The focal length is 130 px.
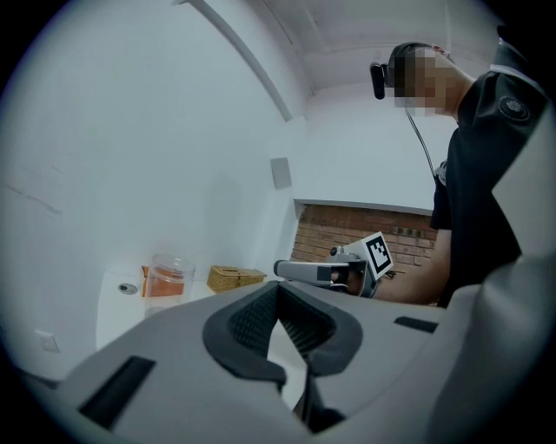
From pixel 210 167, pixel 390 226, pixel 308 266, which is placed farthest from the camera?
pixel 390 226

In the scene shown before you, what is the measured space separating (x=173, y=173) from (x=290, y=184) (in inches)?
27.94

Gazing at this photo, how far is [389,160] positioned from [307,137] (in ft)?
2.314

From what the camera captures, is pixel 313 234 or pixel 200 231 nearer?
pixel 200 231

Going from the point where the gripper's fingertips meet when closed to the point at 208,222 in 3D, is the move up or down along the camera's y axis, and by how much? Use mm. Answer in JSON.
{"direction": "up", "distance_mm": 48}

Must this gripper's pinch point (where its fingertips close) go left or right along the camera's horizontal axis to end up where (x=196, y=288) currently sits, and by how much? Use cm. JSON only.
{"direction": "left", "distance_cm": 36.7}

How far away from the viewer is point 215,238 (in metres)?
0.626

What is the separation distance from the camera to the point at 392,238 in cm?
67.8

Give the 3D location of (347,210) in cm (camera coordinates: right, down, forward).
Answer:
(50.2, -8.0, 87.8)

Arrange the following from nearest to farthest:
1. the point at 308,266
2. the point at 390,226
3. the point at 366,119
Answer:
1. the point at 308,266
2. the point at 390,226
3. the point at 366,119

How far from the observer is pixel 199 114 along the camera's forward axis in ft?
1.442

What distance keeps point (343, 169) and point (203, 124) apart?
34.32 inches

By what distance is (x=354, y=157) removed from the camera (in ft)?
2.643

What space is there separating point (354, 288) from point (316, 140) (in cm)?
118.7

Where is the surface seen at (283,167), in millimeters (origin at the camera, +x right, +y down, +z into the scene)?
(38, -374, 873)

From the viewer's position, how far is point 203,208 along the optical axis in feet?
1.838

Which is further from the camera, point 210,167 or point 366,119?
point 366,119

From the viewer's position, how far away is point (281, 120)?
94.4 cm

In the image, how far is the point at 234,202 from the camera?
2.310 feet

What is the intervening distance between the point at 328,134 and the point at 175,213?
122.4 centimetres

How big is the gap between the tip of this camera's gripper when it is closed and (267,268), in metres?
0.765

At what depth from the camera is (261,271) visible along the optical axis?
0.795 metres

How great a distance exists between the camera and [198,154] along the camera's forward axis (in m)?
0.492

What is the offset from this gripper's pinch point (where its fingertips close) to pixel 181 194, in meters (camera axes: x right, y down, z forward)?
(-0.407, -0.163, 0.353)

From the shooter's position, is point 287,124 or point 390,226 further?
point 287,124

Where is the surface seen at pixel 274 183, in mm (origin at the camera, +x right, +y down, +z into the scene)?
(-25, -290, 976)

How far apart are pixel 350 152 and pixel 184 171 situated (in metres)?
1.037
